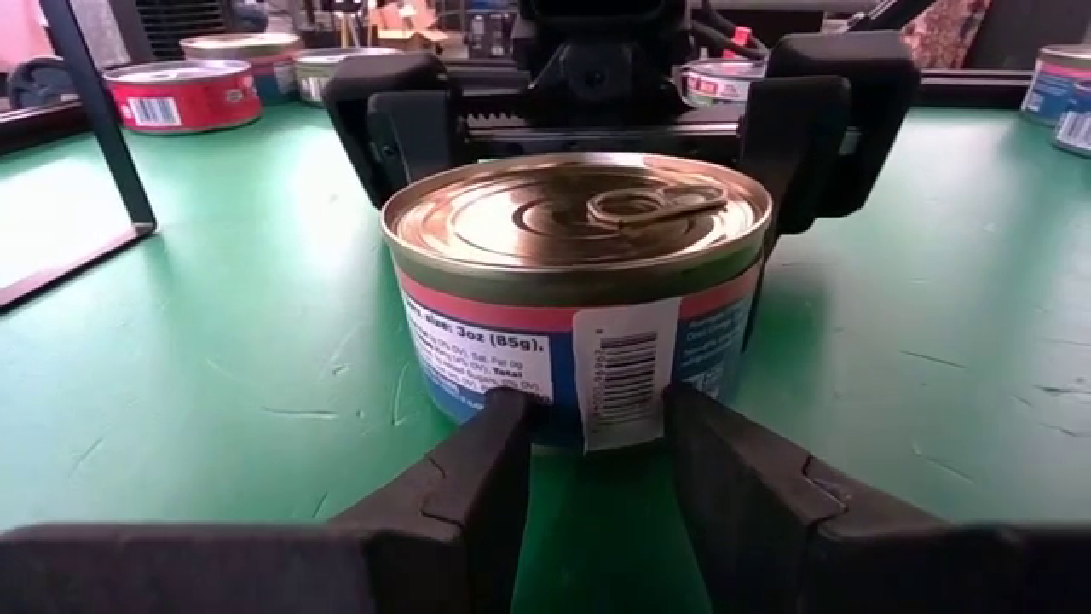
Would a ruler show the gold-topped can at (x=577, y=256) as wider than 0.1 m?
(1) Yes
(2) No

2

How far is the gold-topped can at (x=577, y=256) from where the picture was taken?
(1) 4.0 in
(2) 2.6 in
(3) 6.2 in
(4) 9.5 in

1

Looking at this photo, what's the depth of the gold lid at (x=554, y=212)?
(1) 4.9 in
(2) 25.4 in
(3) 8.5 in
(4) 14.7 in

1

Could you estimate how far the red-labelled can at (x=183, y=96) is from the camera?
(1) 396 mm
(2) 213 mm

1

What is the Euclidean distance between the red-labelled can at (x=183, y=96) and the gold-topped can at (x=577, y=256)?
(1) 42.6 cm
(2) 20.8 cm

1

